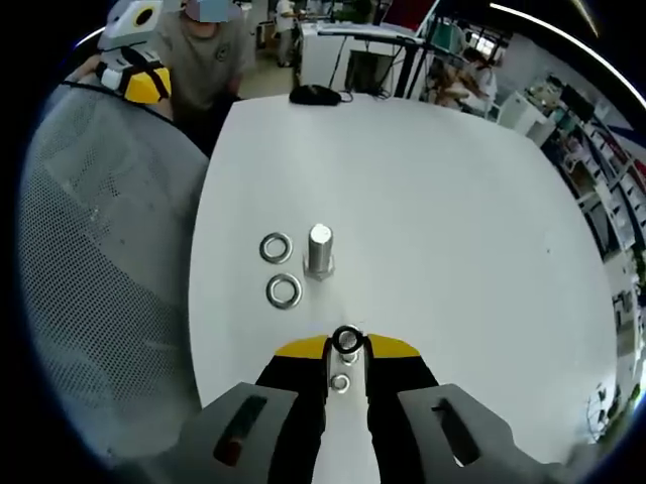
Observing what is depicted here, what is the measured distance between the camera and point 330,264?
21.1 cm

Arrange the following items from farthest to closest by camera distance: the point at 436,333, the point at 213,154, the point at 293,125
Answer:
the point at 293,125 → the point at 213,154 → the point at 436,333

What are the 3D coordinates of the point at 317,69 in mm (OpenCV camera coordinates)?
(-181, -1786, 1650)

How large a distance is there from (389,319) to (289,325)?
0.10m

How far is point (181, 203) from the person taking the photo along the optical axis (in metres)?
0.24

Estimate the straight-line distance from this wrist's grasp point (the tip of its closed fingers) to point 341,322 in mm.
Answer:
74

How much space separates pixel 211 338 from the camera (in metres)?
0.17

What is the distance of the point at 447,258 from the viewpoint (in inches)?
9.58

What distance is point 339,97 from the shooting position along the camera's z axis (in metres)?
0.39

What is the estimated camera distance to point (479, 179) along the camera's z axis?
332 mm

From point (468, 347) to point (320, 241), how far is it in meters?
0.21

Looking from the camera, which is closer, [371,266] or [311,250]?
[311,250]

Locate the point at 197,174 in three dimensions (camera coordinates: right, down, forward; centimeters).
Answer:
(-21.4, -10.7, 27.1)

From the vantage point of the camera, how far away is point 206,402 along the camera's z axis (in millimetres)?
141

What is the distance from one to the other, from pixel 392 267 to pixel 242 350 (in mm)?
179

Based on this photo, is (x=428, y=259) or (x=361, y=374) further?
(x=428, y=259)

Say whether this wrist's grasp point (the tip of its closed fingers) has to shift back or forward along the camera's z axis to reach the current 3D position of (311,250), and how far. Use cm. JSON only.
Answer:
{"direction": "forward", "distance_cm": 4.9}

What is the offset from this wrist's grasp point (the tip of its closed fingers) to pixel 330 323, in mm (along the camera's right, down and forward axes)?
(-16, 22, 70)

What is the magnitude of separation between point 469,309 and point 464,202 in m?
0.17

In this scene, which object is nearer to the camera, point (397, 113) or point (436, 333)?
point (436, 333)

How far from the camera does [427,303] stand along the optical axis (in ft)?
0.70

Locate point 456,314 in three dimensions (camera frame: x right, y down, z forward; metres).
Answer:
(0.141, 0.082, 0.210)

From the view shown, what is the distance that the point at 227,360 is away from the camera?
0.17 m

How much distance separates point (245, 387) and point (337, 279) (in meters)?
0.17

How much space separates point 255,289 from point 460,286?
0.24 metres

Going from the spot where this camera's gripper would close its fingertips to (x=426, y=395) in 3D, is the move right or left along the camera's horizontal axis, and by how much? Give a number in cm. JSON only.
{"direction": "right", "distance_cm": 1.8}

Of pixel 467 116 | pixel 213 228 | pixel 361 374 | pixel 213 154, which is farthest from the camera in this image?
pixel 467 116
